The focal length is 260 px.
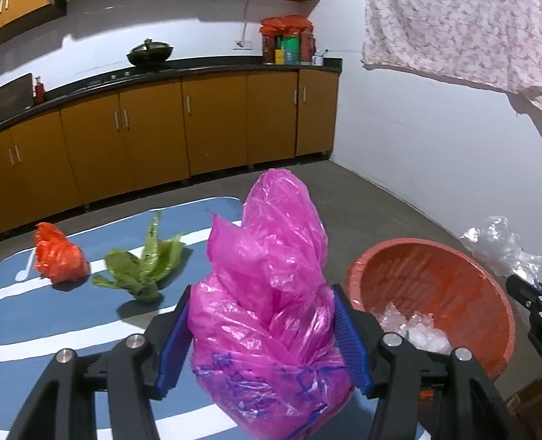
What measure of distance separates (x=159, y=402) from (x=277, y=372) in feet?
0.62

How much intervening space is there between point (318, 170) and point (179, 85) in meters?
1.15

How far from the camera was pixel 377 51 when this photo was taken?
4.236 feet

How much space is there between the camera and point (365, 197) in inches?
62.01

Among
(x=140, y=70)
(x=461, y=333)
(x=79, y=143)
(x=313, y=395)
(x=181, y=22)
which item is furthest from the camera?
(x=181, y=22)

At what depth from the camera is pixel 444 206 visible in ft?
4.09

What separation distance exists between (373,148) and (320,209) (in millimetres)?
651

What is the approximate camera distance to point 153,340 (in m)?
0.07

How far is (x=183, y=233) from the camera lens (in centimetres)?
39.2

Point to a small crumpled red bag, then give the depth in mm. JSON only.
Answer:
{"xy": [58, 258], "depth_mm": 262}

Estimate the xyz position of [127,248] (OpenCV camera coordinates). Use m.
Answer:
(-0.225, 0.043, 0.360)

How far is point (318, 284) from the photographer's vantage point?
0.318 ft

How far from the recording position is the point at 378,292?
414mm

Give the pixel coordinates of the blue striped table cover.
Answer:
[35,357]

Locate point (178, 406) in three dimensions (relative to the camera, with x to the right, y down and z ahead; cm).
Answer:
(-8.2, 16.6, 17.6)

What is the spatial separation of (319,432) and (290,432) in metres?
0.15

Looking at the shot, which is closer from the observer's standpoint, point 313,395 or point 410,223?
point 313,395

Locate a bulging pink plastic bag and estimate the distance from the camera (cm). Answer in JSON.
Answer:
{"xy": [271, 310], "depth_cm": 8.5}

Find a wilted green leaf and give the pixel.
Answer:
(144, 264)

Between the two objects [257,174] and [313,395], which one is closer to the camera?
[313,395]

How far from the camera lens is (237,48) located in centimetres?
176.7
